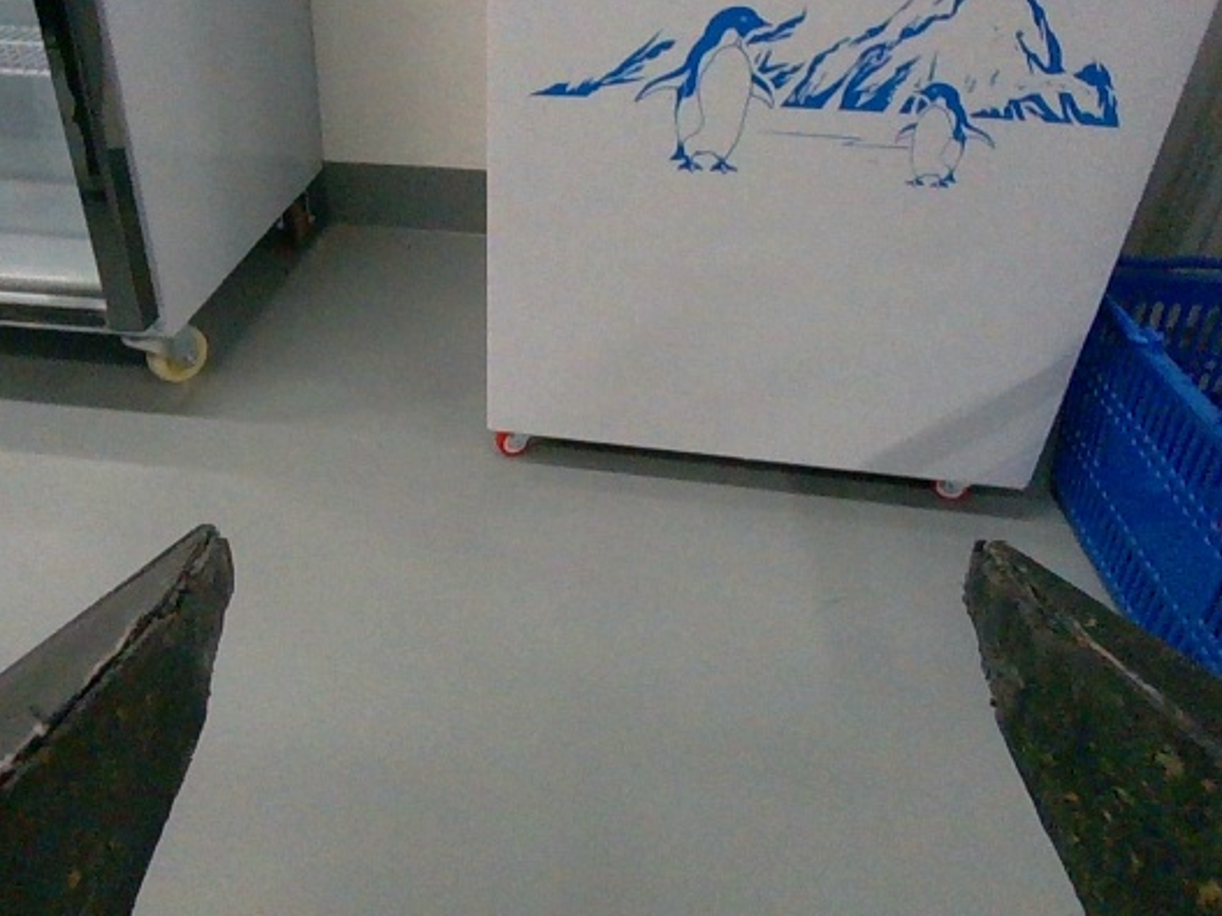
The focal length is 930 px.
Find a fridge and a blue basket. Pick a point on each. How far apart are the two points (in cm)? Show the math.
Fridge: pixel (835, 63), depth ≈ 64.3 cm
Blue basket: pixel (1155, 453), depth ≈ 70.0 cm
Gap in the image plane ≈ 38.4 cm
Depth gap = 70.0 - 64.3 = 5.7 cm
Straight-line distance = √(gap in the image plane² + depth gap²) = √(38.4² + 5.7²) = 38.8 cm
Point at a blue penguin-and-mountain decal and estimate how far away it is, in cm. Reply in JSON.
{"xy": [965, 52], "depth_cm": 62.5}
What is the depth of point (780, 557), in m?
0.85
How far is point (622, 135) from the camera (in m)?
0.69
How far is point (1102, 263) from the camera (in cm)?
68.5
